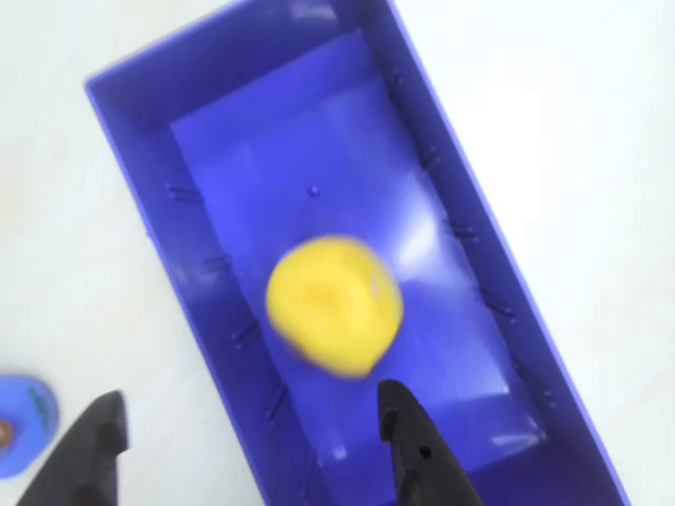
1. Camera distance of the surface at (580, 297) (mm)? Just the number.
224
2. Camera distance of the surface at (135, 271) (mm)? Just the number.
251
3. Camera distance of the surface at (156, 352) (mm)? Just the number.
243
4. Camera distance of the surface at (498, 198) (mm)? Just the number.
234
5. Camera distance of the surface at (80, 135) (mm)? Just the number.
266
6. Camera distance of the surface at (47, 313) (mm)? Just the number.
253
